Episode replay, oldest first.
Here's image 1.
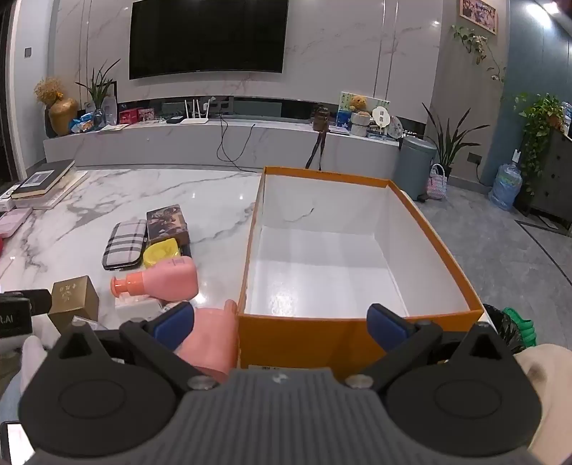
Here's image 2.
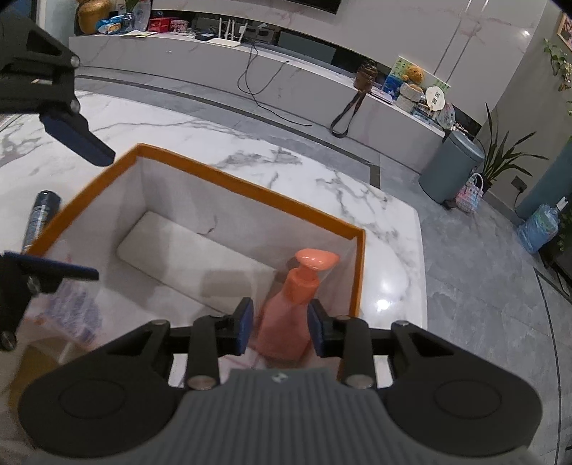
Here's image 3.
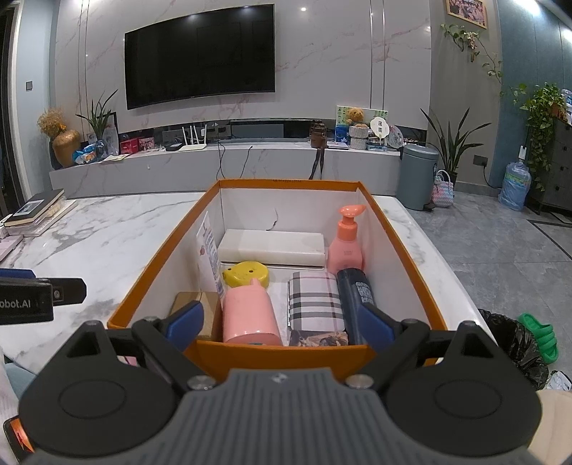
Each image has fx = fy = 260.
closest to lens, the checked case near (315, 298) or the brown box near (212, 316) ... The brown box.
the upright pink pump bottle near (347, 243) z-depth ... 0.31 m.
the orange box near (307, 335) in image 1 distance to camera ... 0.18 m.
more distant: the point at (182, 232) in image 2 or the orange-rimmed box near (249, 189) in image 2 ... The point at (182, 232) in image 2.
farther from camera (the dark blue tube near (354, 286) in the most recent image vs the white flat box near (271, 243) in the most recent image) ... The white flat box.
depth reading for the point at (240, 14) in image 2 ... 1.32 m.
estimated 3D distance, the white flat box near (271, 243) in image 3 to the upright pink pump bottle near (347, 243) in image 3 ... 0.12 m.
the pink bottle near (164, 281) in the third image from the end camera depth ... 0.26 m.
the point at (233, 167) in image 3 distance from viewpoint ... 1.75 m.
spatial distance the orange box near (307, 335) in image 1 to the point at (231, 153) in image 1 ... 1.75 m.
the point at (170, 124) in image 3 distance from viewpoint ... 1.87 m.
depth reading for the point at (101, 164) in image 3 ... 1.77 m.
